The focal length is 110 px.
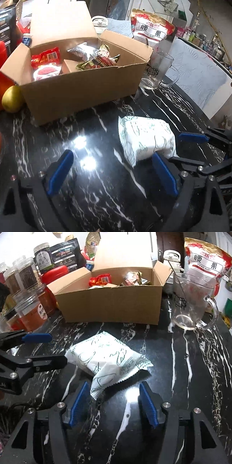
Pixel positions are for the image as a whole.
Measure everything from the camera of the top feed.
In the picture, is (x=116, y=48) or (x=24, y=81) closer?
(x=24, y=81)

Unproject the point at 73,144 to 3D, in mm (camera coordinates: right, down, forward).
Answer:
(-65, 43, 154)

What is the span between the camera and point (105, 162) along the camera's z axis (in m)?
0.147

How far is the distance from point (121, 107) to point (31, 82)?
171 mm

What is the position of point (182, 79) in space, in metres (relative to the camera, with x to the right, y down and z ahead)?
(0.434, -0.241, 0.592)

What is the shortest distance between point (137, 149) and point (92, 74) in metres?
0.117

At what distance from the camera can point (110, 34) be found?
0.274m

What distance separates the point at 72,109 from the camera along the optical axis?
0.180 m

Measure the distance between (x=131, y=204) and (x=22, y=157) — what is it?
0.176 meters

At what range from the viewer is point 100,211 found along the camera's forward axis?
99 millimetres

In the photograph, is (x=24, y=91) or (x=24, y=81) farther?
(x=24, y=81)

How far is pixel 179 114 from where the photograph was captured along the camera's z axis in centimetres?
25.8

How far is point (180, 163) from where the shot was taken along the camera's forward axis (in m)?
0.115

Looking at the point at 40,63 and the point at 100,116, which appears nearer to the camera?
the point at 100,116

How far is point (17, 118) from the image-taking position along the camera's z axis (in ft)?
0.502

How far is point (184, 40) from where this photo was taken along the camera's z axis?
1105mm

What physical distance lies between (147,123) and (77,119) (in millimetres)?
118
